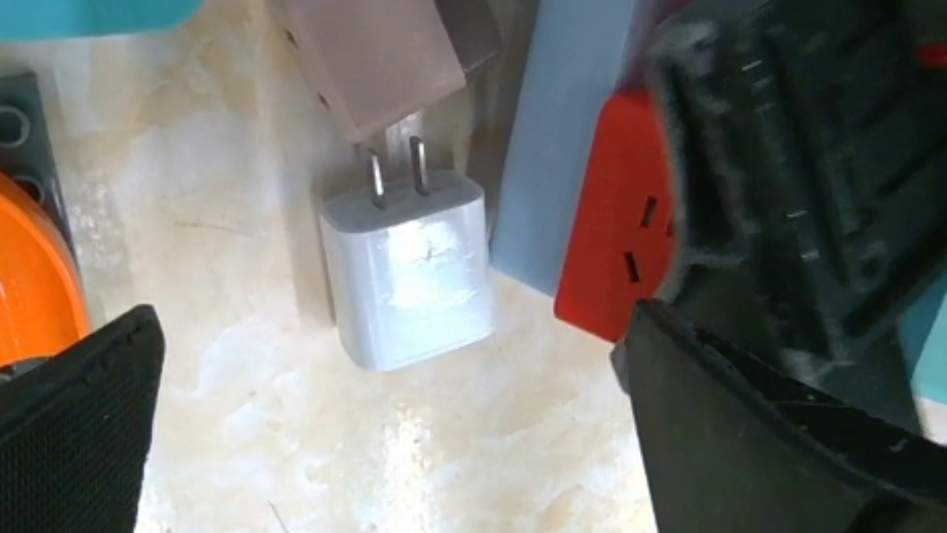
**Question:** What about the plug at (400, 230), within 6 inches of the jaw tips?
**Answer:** yes

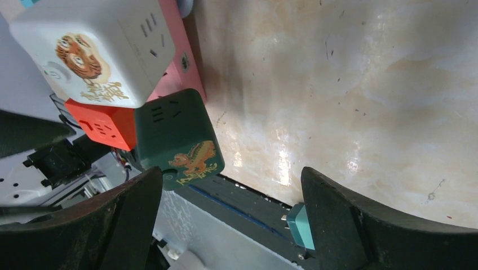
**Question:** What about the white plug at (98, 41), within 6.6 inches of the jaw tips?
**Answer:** yes

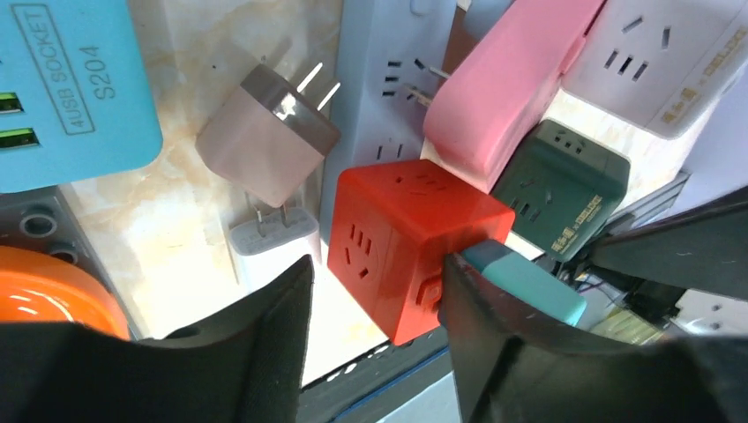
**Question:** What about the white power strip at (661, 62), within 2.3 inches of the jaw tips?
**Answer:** no

